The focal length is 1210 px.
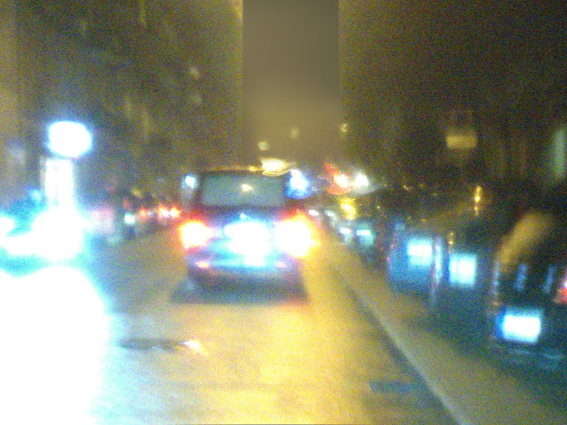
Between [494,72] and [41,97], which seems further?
[41,97]

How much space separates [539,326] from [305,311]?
6.91 m

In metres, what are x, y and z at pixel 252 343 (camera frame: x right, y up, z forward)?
(-0.33, -1.39, 12.92)

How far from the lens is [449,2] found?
3399 cm

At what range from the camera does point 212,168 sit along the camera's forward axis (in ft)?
62.7

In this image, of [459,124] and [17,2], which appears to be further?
[17,2]

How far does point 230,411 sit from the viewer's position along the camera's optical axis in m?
9.09

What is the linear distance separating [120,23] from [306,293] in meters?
38.2

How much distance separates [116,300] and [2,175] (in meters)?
19.8

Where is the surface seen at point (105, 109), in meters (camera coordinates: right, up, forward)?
(-8.14, 4.68, 55.41)

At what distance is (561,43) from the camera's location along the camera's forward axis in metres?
24.8

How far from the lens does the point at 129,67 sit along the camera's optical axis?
6456cm

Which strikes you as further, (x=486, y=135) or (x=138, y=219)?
(x=138, y=219)

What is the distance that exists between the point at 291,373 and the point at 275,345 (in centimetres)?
232

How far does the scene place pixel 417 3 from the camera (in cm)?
3528

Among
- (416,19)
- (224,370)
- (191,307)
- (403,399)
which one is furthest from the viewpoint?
(416,19)

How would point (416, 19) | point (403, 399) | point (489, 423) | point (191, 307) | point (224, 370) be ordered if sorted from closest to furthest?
1. point (489, 423)
2. point (403, 399)
3. point (224, 370)
4. point (191, 307)
5. point (416, 19)

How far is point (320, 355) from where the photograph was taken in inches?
473

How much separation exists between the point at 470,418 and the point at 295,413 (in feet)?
4.20

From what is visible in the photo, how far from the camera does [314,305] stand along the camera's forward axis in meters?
18.9

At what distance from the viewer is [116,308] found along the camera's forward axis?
652 inches

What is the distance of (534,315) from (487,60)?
2503cm

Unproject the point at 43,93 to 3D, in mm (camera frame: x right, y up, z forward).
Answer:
(-7283, 3573, 36647)
